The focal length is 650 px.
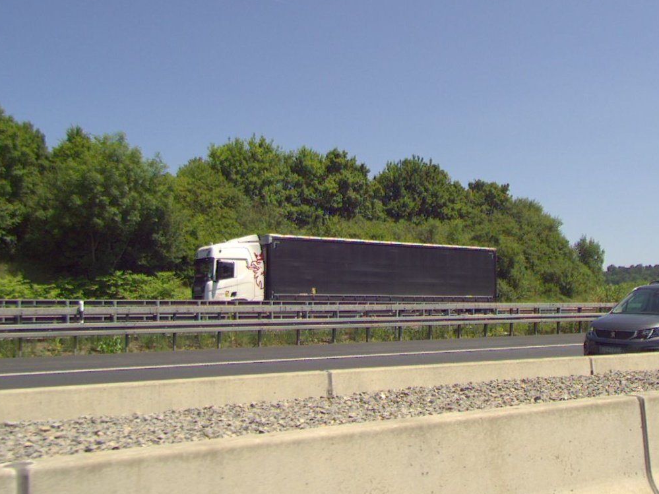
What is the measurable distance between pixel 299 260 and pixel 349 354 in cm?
1445

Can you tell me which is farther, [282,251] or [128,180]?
[128,180]

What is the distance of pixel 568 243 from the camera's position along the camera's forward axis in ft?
210

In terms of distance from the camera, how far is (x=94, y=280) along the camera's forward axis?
1449 inches

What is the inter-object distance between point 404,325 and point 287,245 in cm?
855

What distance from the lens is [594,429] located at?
3.77 m

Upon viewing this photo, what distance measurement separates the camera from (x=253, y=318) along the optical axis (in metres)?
19.4

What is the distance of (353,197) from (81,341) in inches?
1444

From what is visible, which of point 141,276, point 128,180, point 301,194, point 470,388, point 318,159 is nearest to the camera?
point 470,388

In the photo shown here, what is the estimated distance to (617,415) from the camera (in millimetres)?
3913

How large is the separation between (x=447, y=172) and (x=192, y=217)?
27334 millimetres

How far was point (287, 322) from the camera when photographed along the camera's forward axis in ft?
65.4

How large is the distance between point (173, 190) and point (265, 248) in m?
18.3

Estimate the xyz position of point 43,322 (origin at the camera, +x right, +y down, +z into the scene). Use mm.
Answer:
(-7301, 1869, 16559)

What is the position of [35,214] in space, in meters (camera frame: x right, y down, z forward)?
(-17.05, -1.78, 38.01)

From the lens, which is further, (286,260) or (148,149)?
(148,149)

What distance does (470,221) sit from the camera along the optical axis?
58167 mm

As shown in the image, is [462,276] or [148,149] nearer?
[462,276]

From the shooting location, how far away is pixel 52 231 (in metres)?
36.0

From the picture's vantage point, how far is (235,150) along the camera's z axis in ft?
165

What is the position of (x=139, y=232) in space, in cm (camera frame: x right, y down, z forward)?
(-1216, -89, 4183)

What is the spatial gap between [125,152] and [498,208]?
42.6 m

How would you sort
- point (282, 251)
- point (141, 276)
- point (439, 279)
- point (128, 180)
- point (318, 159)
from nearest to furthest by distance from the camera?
point (282, 251) < point (439, 279) < point (128, 180) < point (141, 276) < point (318, 159)
